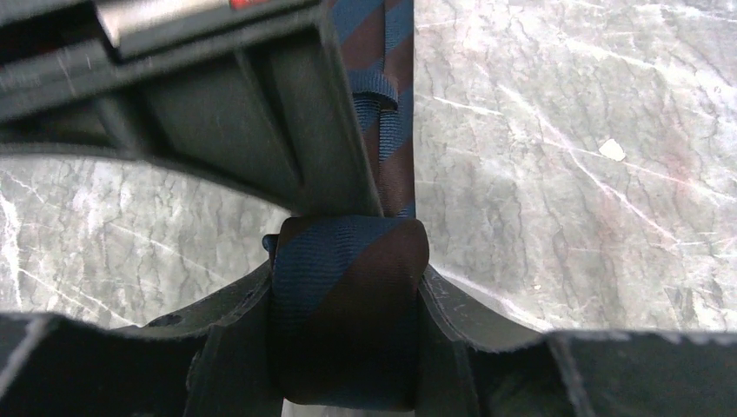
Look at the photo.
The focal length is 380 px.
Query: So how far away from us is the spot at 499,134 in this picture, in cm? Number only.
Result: 16.8
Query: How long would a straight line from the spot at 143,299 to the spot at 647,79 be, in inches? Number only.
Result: 9.7
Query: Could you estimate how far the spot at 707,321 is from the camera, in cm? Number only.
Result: 13.8
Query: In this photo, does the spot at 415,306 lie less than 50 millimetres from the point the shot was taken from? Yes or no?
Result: no
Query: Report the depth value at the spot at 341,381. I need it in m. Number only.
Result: 0.103
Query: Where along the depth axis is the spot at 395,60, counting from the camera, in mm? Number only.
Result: 180
